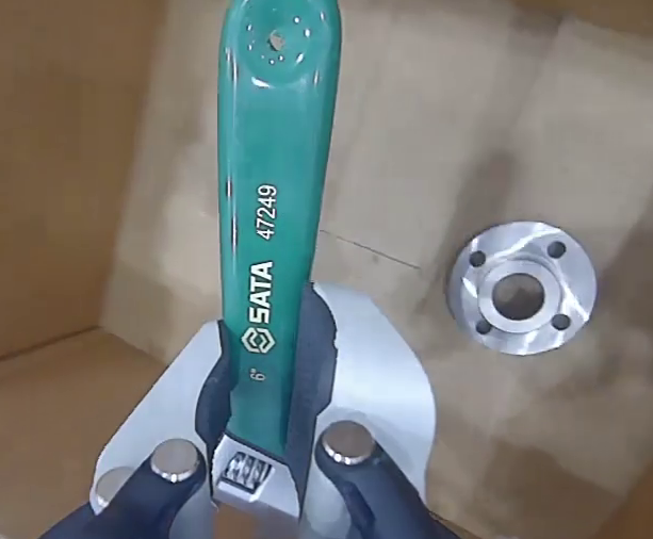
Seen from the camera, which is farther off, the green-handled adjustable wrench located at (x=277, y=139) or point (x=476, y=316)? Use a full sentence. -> Given the green-handled adjustable wrench located at (x=277, y=139) and point (x=476, y=316), the farther one from the lens is point (x=476, y=316).
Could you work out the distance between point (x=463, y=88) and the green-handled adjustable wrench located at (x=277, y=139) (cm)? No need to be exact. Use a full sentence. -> The vector from point (x=463, y=88) to the green-handled adjustable wrench located at (x=277, y=139) has a length of 14 centimetres.
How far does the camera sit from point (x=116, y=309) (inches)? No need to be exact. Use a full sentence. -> Looking through the camera, point (x=116, y=309) is about 12 inches away.
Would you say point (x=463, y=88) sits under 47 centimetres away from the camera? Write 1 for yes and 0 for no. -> 1
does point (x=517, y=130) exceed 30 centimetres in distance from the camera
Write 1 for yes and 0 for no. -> 0
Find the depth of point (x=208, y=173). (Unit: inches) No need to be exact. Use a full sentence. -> From the viewpoint of this photo, point (x=208, y=173) is 11 inches away.
